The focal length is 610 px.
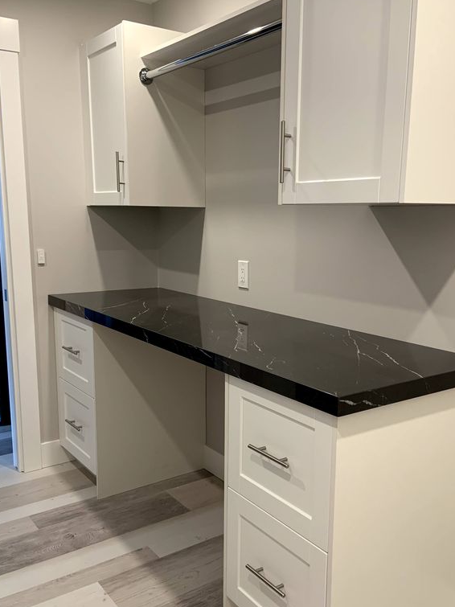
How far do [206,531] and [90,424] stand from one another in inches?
28.6

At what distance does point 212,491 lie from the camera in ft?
9.30

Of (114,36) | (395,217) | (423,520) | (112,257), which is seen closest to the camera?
(423,520)

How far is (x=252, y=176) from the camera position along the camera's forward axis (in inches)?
101

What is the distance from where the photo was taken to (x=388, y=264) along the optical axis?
198 centimetres

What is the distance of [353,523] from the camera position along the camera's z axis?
1457 millimetres

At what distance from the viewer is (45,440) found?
3121 mm

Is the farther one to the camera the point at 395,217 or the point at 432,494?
the point at 395,217

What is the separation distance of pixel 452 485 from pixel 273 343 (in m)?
0.68

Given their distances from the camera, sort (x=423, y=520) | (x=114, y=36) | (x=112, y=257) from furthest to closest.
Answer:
(x=112, y=257) → (x=114, y=36) → (x=423, y=520)

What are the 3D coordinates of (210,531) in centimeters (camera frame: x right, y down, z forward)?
(-7, 95, 247)

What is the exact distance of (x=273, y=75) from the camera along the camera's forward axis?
2.37 metres

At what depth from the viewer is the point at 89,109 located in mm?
2953

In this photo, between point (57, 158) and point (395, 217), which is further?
point (57, 158)

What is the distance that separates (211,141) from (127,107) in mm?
400

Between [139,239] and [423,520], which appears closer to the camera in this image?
[423,520]

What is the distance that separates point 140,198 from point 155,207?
330 millimetres

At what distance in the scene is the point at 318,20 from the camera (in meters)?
1.70

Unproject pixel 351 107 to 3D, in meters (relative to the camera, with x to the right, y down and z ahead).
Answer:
(0.33, -0.52, 1.63)

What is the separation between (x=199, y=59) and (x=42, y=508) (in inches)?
78.9

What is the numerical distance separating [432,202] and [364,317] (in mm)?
626

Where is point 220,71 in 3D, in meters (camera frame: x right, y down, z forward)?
(-0.03, -1.00, 2.69)

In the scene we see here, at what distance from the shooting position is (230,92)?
2636 millimetres
